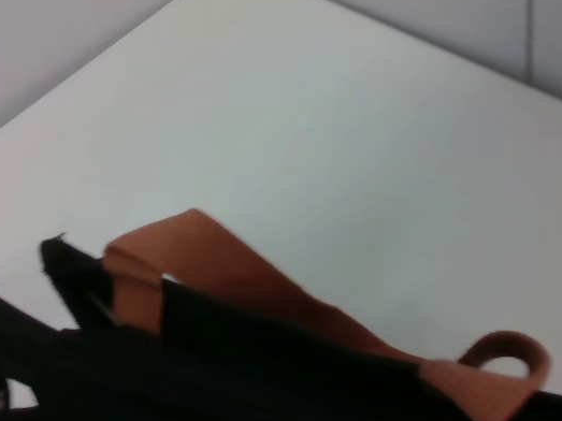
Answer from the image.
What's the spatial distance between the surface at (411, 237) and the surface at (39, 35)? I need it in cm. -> I get 46.5 cm.
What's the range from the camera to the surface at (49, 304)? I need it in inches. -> It's roughly 20.4 in from the lens.
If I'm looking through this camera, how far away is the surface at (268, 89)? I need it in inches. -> About 23.6 in from the camera.
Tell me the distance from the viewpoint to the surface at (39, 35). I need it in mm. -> Depth: 697 mm.
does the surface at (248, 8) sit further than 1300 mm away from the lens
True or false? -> false
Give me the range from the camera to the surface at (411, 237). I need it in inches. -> That's 17.9 in.
